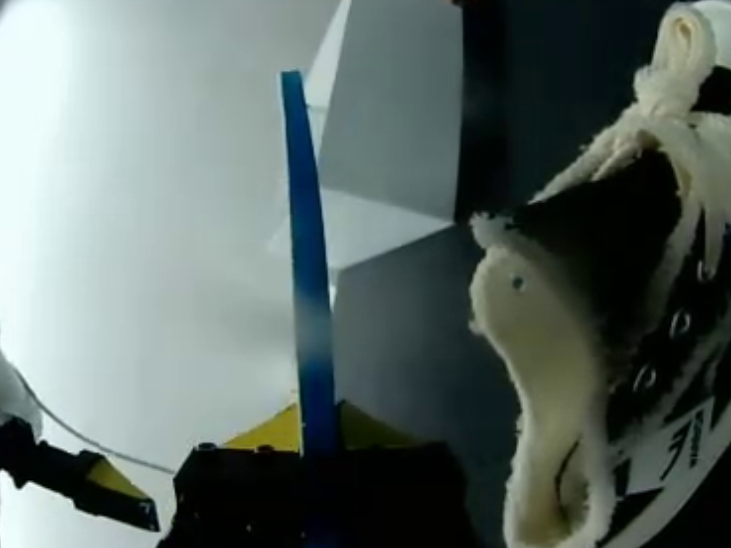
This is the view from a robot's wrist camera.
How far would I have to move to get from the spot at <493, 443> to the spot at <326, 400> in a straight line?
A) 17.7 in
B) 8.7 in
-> B
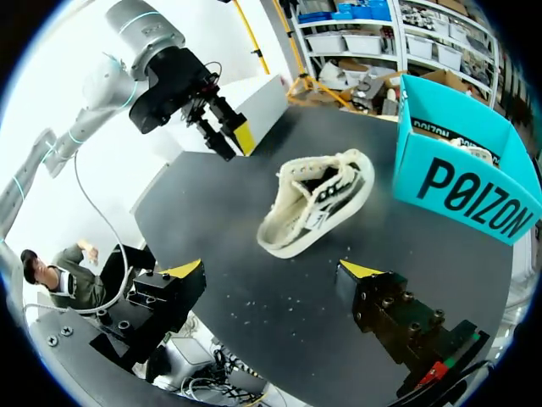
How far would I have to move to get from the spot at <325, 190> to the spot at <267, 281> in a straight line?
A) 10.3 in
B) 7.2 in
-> B
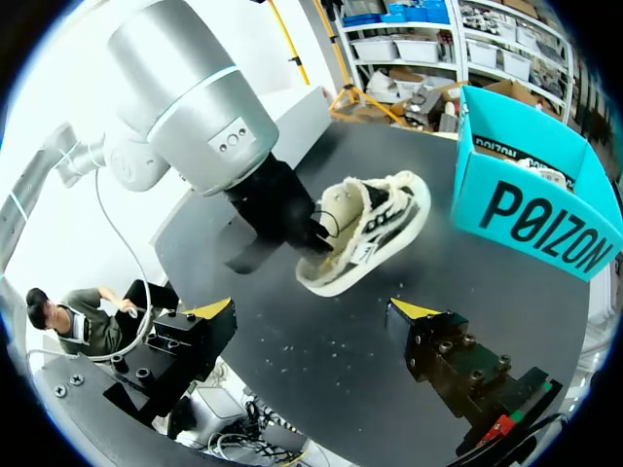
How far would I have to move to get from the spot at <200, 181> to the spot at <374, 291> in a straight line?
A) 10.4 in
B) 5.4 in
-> A
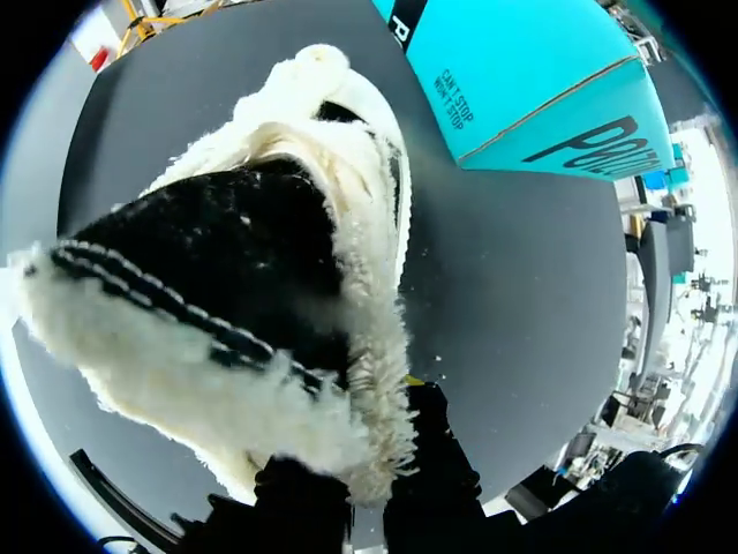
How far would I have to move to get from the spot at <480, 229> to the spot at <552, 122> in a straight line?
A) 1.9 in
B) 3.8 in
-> B
